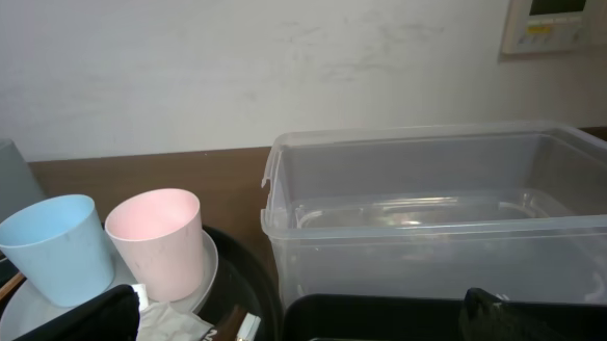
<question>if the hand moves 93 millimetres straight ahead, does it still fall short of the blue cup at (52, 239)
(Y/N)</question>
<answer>Y.</answer>
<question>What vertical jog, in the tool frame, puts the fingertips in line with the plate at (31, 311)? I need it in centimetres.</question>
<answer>The TCP, moving up or down in the end effector's frame to center on the plate at (31, 311), needs to go 16.4 centimetres down.</answer>
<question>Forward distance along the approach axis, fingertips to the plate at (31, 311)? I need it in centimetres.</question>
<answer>It's 15.3 centimetres.</answer>
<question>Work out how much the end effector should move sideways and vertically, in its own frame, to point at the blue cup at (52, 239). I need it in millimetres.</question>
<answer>The gripper should go 192 millimetres left and 79 millimetres down.</answer>
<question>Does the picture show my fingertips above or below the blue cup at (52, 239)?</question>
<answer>The fingertips appear below the blue cup at (52, 239) in the picture.</answer>
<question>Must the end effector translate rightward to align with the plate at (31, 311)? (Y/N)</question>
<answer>N.</answer>
